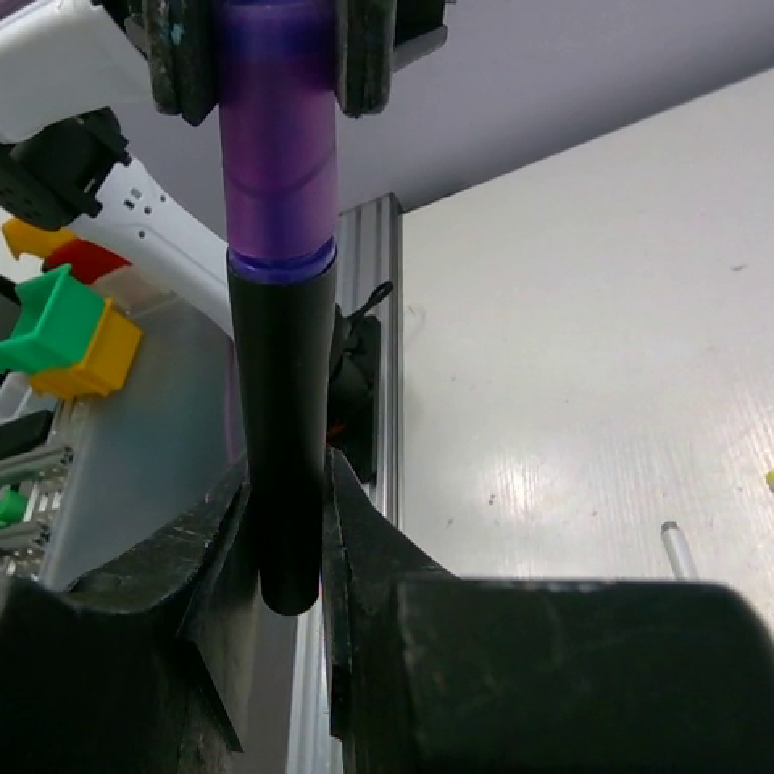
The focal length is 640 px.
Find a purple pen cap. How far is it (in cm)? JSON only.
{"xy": [276, 44], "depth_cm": 7.1}
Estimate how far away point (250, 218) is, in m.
0.087
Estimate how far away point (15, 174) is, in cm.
41.7
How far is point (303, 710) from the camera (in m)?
0.536
